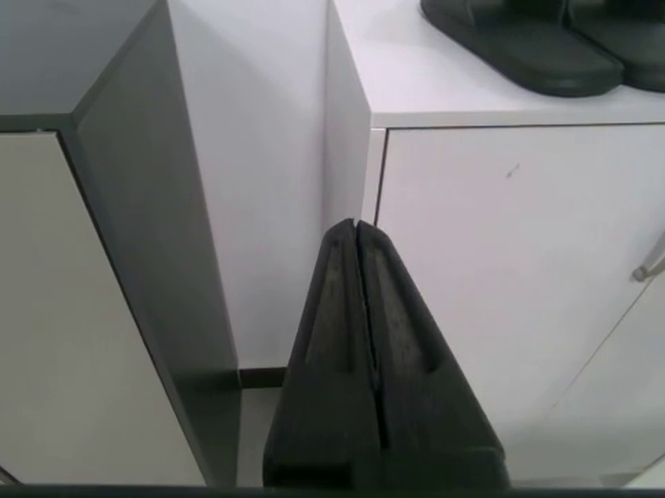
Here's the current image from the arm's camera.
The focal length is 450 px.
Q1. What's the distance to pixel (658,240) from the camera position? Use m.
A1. Approximately 0.294 meters.

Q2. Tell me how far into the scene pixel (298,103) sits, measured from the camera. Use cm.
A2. It's roughly 43.0 centimeters from the lens.

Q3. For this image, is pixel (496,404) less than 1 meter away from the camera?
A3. Yes

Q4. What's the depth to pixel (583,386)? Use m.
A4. The depth is 0.436 meters.

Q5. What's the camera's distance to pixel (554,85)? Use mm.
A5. 227 millimeters, roughly.

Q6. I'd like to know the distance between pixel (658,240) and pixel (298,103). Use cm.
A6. Close to 30.7 centimeters.

